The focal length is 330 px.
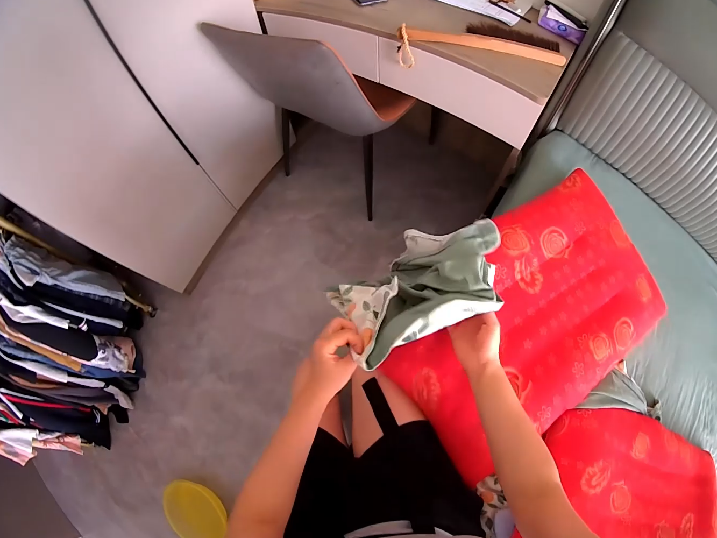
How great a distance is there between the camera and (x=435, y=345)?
52.9 centimetres

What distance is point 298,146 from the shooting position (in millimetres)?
1348

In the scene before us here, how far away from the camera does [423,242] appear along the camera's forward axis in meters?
0.673

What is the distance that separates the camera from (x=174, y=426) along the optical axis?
104.4cm

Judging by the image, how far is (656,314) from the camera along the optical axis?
0.507 meters

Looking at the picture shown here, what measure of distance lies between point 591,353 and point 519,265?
22.0cm

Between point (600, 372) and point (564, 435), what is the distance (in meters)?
0.142

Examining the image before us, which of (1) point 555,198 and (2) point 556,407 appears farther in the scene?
(1) point 555,198

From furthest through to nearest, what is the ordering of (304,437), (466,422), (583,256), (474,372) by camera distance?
(583,256)
(466,422)
(474,372)
(304,437)

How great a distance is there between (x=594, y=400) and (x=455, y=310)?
366 millimetres

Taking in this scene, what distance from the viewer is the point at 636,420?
0.454 metres

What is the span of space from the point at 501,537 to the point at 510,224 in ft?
1.956

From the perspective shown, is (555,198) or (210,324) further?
(210,324)

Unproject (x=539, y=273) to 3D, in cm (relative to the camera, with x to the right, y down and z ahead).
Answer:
(34.3, 0.5, 56.6)

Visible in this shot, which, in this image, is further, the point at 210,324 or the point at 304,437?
the point at 210,324

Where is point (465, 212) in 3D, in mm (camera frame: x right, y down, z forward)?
(428, -235, 1287)

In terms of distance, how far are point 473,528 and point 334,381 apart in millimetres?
364

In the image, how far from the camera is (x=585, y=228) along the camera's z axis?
0.566 meters

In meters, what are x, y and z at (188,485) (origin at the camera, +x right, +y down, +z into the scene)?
(-0.554, 0.646, 0.762)

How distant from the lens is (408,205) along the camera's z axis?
1.300 meters

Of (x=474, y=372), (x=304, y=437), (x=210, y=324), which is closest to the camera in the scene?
(x=304, y=437)

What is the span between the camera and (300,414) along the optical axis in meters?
0.401

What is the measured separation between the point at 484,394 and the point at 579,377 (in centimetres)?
21.4
